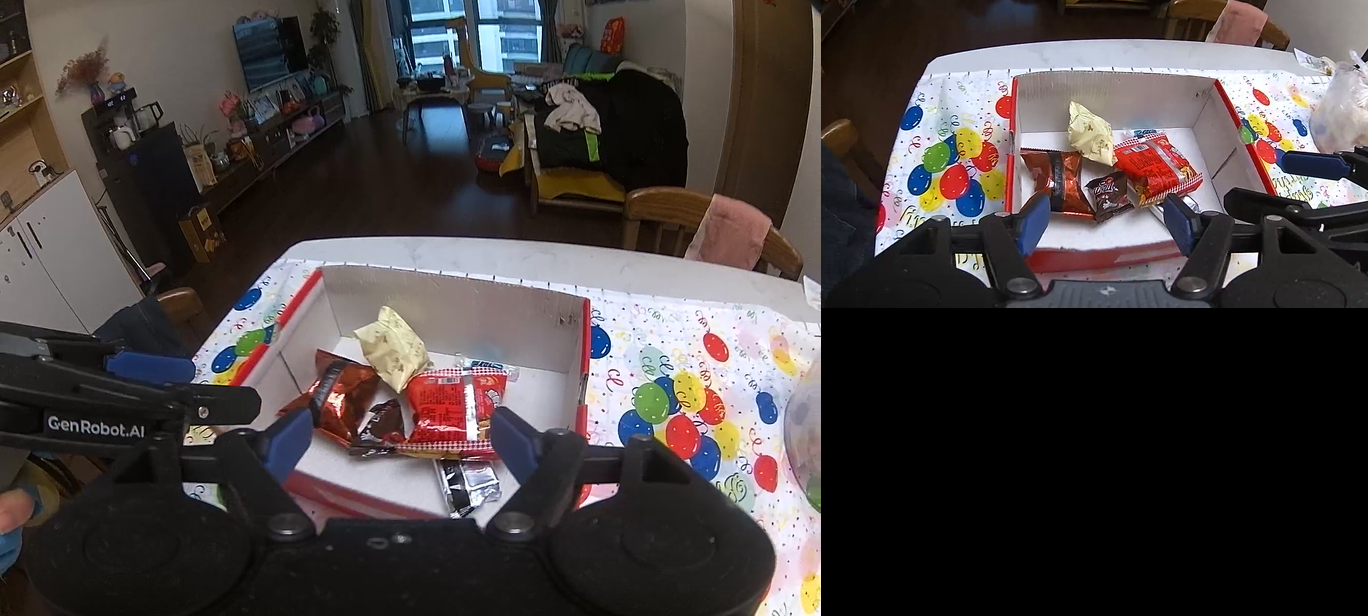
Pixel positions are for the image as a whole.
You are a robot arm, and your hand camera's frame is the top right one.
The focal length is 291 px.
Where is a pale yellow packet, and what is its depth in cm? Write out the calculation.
Pixel: (1091, 137)
Edges: (1079, 152), (1101, 118)
Apparent span = √((1101 - 1079)² + (152 - 118)²) = 40 px
Real span ≈ 5.1 cm
Depth = focal length · real span / apparent span = 291 · 5.1 / 40 = 37.1 cm
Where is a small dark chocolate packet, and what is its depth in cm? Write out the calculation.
Pixel: (1110, 193)
Edges: (1105, 176), (1115, 215)
Apparent span = √((1115 - 1105)² + (215 - 176)²) = 40 px
Real span ≈ 4.9 cm
Depth = focal length · real span / apparent span = 291 · 4.9 / 40 = 35.6 cm
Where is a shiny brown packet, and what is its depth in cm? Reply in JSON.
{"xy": [1058, 178], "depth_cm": 32.0}
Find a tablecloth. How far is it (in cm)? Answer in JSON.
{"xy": [946, 159], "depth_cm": 36.3}
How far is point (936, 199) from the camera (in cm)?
32.3
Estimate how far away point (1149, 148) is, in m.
0.375
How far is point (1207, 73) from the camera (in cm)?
57.7
